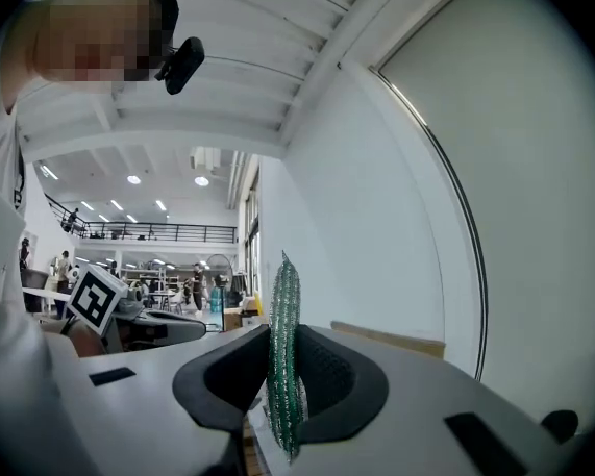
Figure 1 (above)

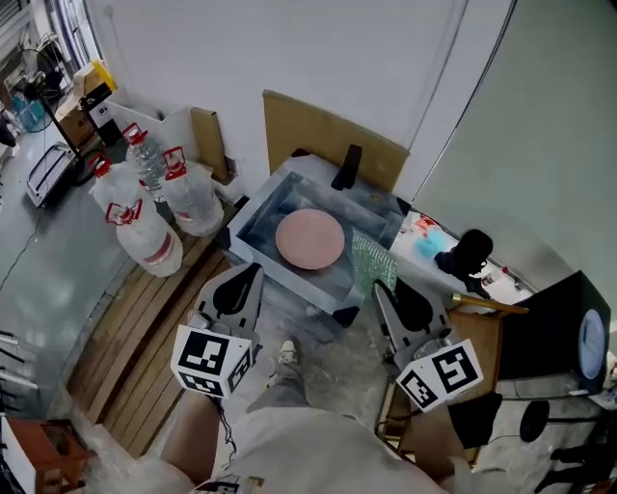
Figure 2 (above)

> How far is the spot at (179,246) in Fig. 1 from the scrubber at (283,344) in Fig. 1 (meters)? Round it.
6.7
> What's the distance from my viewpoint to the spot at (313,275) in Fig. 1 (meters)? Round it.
1.1
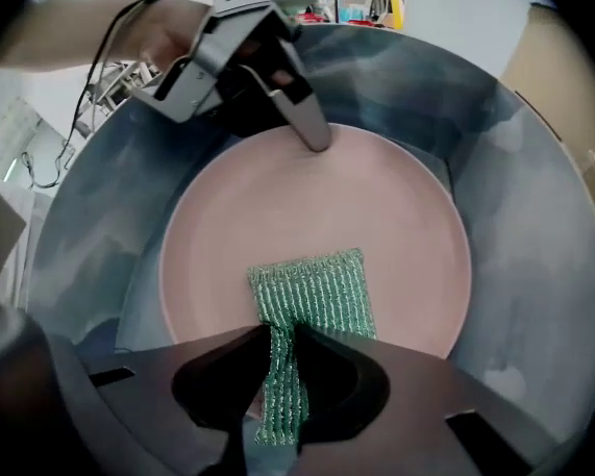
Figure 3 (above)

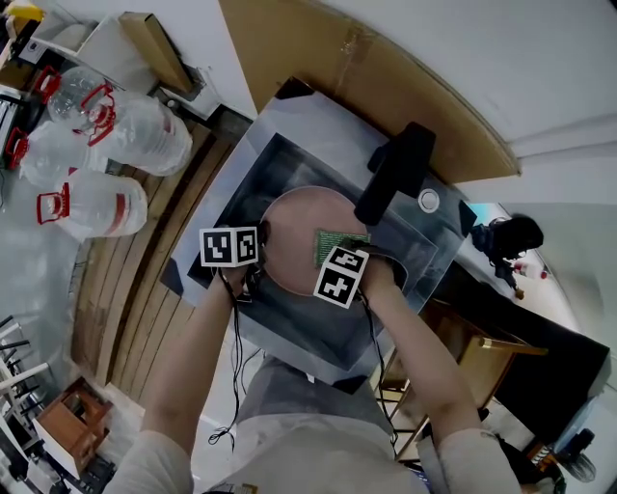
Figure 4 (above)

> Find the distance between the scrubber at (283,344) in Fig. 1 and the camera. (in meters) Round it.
0.1
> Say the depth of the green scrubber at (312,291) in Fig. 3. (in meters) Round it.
0.1
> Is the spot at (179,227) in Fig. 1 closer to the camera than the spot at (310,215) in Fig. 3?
no
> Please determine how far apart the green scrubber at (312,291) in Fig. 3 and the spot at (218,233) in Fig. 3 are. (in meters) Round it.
0.1
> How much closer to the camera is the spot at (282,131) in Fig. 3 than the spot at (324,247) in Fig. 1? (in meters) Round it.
0.9
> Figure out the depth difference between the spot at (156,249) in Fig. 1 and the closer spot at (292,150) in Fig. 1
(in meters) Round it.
3.1
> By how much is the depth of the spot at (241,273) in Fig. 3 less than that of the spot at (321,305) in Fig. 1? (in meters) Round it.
0.8
